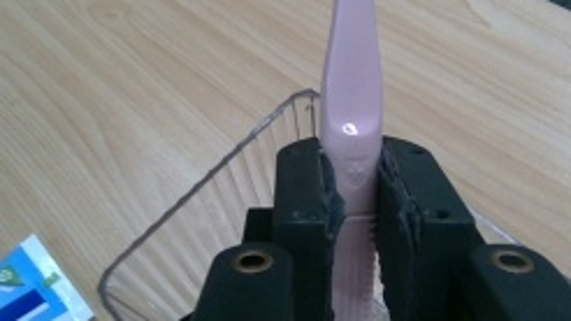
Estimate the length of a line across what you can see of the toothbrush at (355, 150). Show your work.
True size ≈ 1.0 cm
Edges: (324, 150), (380, 151)
Apparent size = √((380 - 324)² + (151 - 150)²) = 56 px
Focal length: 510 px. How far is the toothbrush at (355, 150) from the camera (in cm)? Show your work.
Depth = focal length · true size / apparent size = 510 · 1.0 / 56 = 9.1 cm
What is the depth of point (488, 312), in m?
0.064
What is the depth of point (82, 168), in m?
0.293
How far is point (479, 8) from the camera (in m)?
0.344
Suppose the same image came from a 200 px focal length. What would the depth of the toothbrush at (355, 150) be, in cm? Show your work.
Depth = focal length · true size / apparent size = 200 · 1.0 / 56 = 3.6 cm
